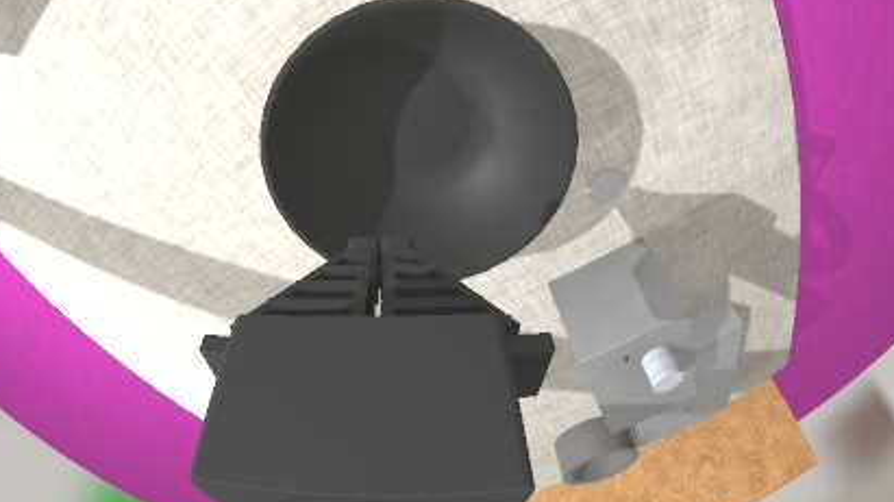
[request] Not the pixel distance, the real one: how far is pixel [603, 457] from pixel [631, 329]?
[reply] ~34 cm.
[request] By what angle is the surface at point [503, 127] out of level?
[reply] ~40 degrees.
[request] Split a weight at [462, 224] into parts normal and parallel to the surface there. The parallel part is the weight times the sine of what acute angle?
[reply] ~55 degrees.
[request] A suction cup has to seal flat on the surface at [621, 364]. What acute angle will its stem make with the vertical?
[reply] ~2 degrees.
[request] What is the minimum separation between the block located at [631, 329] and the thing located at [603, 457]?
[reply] ~12 cm.
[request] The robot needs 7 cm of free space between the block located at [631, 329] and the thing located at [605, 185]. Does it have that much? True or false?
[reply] False.
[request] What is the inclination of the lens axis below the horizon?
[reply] ~52 degrees.
